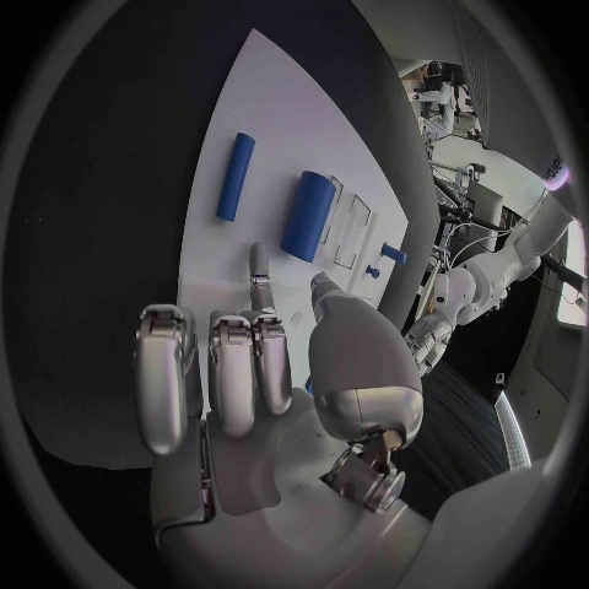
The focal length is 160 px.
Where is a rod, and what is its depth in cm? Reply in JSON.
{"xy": [234, 176], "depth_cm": 9.8}
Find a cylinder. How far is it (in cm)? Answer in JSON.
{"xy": [309, 215], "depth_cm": 12.7}
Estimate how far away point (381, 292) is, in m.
0.33
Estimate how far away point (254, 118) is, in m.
0.10
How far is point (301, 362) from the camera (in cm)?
24.4
